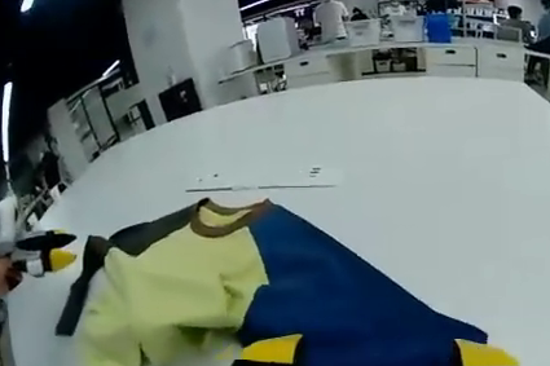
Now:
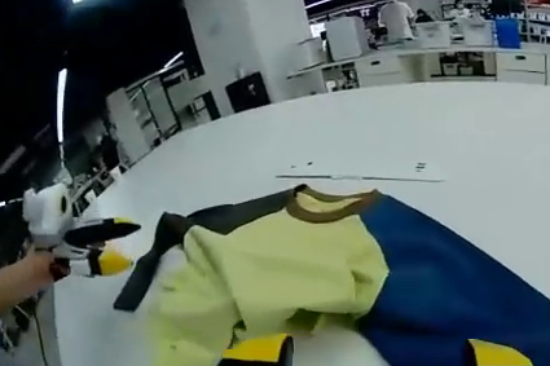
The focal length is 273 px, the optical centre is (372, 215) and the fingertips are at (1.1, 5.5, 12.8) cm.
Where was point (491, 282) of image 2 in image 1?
[366, 291]
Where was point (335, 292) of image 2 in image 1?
[210, 308]
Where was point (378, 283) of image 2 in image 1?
[248, 298]
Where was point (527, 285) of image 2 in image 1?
[406, 292]
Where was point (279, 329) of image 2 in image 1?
[169, 345]
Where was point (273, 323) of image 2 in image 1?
[160, 341]
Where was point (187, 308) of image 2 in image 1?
[107, 330]
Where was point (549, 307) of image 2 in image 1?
[427, 315]
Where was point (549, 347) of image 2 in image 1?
[419, 358]
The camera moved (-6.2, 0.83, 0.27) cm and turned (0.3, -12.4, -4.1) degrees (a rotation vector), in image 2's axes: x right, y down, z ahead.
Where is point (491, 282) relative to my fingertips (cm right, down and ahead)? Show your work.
Same point in image 1: (366, 291)
Lens distortion: too large to triangulate
Estimated depth ≈ 20.9 cm
Right of the camera ≈ 9.9 cm
Down from the camera ≈ 5.6 cm
Offset = (right, down, depth) − fingertips = (9.9, 5.6, 20.9) − (1.1, 5.5, 12.8) = (8.8, 0.1, 8.1) cm
Would closing now pinch that exact spot? no
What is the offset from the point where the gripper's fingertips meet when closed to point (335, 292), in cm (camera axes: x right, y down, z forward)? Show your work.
Same point in image 1: (210, 308)
Lens distortion: too large to triangulate
Estimated depth ≈ 19.1 cm
Right of the camera ≈ -2.7 cm
Down from the camera ≈ 5.6 cm
Offset = (right, down, depth) − fingertips = (-2.7, 5.6, 19.1) − (1.1, 5.5, 12.8) = (-3.8, 0.1, 6.3) cm
Would closing now pinch that exact spot? no
